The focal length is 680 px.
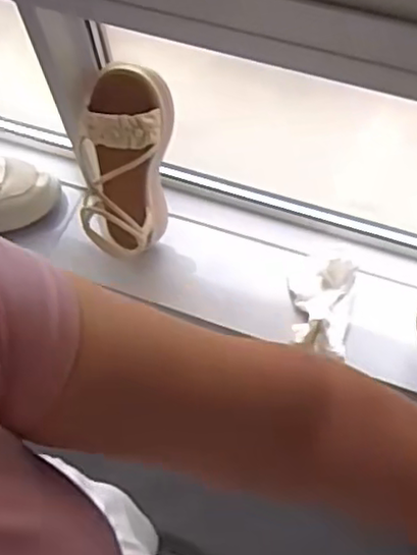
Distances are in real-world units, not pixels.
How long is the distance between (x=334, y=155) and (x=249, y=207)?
10.84 inches

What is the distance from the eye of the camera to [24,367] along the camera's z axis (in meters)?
0.294

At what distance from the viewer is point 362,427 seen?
38.9cm

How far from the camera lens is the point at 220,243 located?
0.941m

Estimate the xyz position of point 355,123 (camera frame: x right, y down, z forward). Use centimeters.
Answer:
(23.5, -24.6, 106.2)

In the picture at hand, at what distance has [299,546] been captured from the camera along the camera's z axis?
132.0cm

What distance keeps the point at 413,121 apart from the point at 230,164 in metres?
0.319

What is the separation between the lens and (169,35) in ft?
1.984

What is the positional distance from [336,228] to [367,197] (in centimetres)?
28.7

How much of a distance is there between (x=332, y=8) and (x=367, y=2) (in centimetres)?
3.0

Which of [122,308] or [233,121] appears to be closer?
[122,308]

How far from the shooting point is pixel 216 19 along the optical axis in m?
0.566

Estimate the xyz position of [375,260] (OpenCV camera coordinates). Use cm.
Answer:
(22.2, -2.3, 89.8)

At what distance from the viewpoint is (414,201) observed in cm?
113.3

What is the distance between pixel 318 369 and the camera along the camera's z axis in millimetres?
389

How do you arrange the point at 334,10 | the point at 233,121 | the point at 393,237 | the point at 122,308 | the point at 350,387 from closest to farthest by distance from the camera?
the point at 122,308 < the point at 350,387 < the point at 334,10 < the point at 393,237 < the point at 233,121

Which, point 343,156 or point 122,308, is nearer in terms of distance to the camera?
point 122,308

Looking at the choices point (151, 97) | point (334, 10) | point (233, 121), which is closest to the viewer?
point (334, 10)

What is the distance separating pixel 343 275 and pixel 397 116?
0.321m

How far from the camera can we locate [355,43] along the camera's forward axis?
21.29 inches

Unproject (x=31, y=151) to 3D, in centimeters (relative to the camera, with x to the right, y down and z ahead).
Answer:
(-25.3, -18.1, 97.8)

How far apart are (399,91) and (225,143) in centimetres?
58.5
